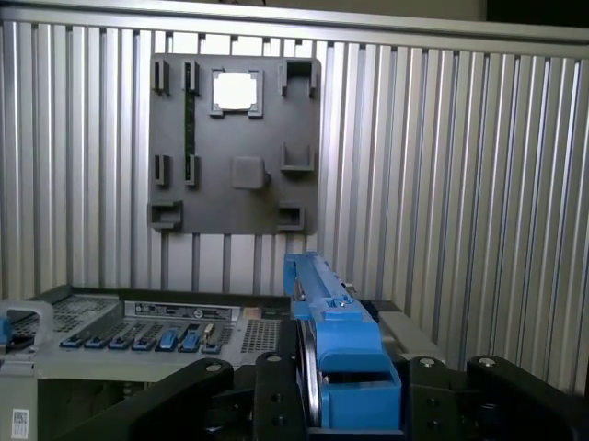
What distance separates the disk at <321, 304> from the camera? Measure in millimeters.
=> ~137 mm
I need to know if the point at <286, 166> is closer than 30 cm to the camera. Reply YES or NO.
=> NO
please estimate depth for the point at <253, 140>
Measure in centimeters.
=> ~44.6 cm
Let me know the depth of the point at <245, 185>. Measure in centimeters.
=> ~31.4 cm
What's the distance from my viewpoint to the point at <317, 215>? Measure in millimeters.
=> ~464 mm
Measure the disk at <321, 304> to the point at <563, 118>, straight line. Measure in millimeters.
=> ~510 mm
